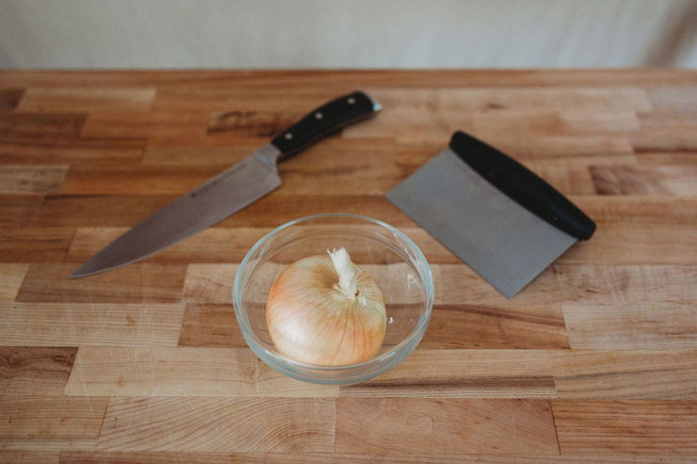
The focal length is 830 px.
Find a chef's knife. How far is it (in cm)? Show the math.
Location: (230, 188)
Edges: (72, 275), (368, 97)
Apparent size = sqrt((368 - 72)^2 + (275 - 97)^2) = 345 px
True size ≈ 28.7 cm
Distance from the camera = focal length * true size / apparent size = 830 * 28.7 / 345 = 69.0 cm
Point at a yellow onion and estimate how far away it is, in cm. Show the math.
Location: (326, 311)
Edges: (269, 292), (384, 330)
Apparent size = sqrt((384 - 269)^2 + (330 - 292)^2) = 121 px
True size ≈ 8.1 cm
Distance from the camera = focal length * true size / apparent size = 830 * 8.1 / 121 = 55.6 cm
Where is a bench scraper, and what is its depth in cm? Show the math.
Location: (491, 213)
Edges: (413, 174), (566, 249)
Apparent size = sqrt((566 - 413)^2 + (249 - 174)^2) = 170 px
True size ≈ 13.8 cm
Distance from the camera = focal length * true size / apparent size = 830 * 13.8 / 170 = 67.4 cm
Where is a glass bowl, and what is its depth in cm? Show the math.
Location: (364, 253)
Edges: (233, 287), (432, 290)
Apparent size = sqrt((432 - 233)^2 + (290 - 287)^2) = 199 px
True size ≈ 15.2 cm
Distance from the camera = focal length * true size / apparent size = 830 * 15.2 / 199 = 63.4 cm
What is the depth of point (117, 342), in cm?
60.9
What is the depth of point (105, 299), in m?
0.631
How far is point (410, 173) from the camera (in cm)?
71.4
